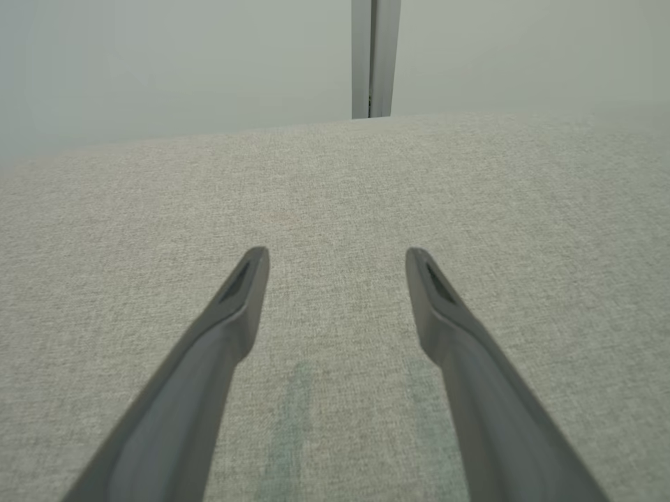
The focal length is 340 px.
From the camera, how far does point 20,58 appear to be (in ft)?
1.493

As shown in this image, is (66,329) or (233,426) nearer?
(233,426)

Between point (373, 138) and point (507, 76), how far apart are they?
19.30 inches

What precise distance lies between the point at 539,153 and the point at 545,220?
87 millimetres

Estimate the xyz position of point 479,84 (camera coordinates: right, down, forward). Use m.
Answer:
(0.268, -0.309, 0.621)

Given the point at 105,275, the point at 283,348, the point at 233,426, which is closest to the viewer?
the point at 233,426

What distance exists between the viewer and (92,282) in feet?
0.581

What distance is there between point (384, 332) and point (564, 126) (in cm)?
27.5

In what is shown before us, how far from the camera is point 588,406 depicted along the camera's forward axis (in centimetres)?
12.9

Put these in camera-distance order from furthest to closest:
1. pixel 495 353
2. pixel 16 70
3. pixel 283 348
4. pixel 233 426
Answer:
pixel 16 70
pixel 283 348
pixel 233 426
pixel 495 353

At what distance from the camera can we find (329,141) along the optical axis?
0.947 feet

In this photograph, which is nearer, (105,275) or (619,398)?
(619,398)

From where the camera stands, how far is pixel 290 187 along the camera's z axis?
0.764ft

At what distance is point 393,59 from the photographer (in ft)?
1.856

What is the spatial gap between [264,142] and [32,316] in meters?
0.207

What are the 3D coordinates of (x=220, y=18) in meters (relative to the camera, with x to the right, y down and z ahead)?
(-0.166, -0.342, 0.478)

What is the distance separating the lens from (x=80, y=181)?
257mm

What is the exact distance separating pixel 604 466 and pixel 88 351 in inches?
8.19

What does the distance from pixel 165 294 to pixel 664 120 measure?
0.442m

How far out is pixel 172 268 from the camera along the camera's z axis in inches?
7.17

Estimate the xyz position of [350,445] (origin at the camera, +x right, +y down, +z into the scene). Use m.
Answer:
(0.006, 0.069, 0.123)

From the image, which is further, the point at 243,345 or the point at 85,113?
the point at 85,113

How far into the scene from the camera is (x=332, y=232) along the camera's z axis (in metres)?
0.199
